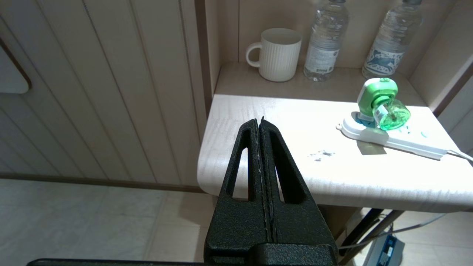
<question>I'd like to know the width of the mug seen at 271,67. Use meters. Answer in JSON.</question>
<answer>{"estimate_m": 0.116}</answer>
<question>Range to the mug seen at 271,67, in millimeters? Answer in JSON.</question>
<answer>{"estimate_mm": 552}</answer>
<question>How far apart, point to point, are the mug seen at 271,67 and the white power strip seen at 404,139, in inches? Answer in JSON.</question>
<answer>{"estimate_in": 11.8}</answer>
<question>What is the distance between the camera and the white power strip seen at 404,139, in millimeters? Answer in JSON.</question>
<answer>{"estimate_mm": 409}</answer>
